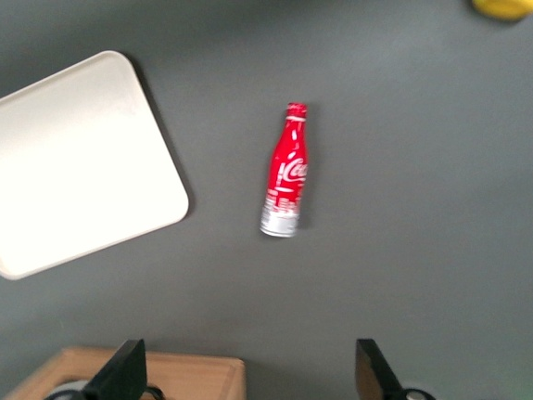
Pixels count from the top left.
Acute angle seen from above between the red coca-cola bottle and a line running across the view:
80°
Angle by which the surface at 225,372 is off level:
89°
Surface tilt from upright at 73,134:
89°
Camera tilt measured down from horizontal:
78°
